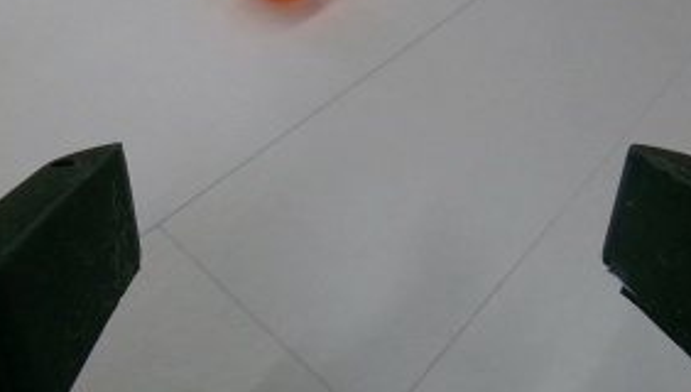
Depth estimate for the surface at (684, 189), please. Use millimetres. Roughly is fine. Spell it out.
Answer:
Seventy-seven millimetres
In this image, is the surface at (655, 300) over 46 millimetres away from the camera?
Answer:
Yes
depth of the surface at (79, 351)
Use millimetres. Roughly is fine. Spell it out.
Answer:
Seventy-five millimetres
How far is the surface at (537, 162) from where the picture was taken (millimetres)? Roughly is fine. Spell it out.
Answer:
One hundred eighty-eight millimetres
how far away is the surface at (621, 354) from the camera in this shot
Use millimetres. Roughly is fine. Spell it out.
Answer:
One hundred forty-four millimetres
Work out how far the surface at (670, 270) is from the camera's viewpoint. Use millimetres. Roughly is fine. Spell it out.
Answer:
Eighty millimetres
